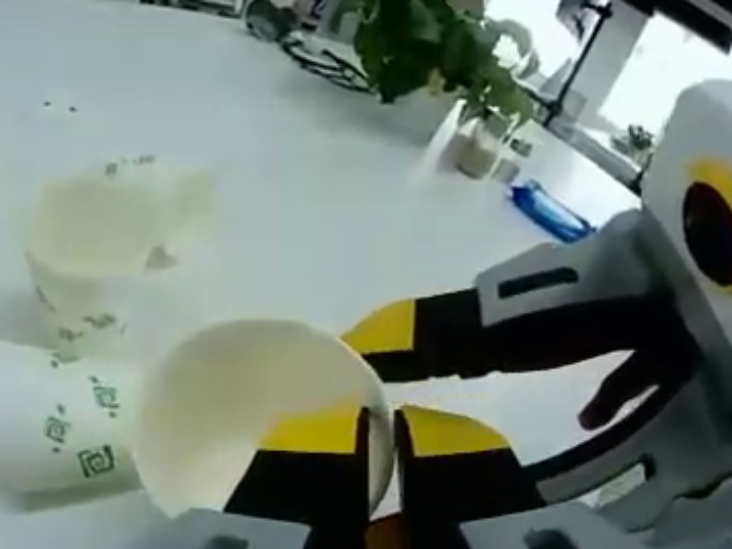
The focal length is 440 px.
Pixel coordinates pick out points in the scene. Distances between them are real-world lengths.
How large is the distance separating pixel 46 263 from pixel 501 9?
18.545ft

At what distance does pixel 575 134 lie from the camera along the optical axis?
315.1 cm

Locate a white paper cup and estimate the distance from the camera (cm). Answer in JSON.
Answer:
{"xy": [228, 412], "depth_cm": 13.7}

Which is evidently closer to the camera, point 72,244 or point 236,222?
point 72,244

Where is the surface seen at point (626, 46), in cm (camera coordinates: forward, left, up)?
(389.6, -308.4, 256.8)

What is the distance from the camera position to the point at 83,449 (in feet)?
0.443

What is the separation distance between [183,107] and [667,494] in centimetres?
58.3

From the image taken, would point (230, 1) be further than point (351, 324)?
Yes

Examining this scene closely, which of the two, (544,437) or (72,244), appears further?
(544,437)

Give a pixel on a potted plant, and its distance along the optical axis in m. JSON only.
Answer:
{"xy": [421, 41], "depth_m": 0.628}

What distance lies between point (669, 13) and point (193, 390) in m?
5.719

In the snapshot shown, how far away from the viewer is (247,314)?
30.4 centimetres

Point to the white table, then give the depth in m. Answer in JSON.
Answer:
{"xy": [228, 101], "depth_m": 0.564}

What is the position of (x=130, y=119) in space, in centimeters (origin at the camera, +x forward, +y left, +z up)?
(41.7, 27.1, 16.5)

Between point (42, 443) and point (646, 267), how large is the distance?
0.228 m

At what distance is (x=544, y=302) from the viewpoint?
150mm

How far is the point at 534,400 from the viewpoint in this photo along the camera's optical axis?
358mm

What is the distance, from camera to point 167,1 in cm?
200.7

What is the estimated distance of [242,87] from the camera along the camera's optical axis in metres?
0.627

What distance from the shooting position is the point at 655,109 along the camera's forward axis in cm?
388.9
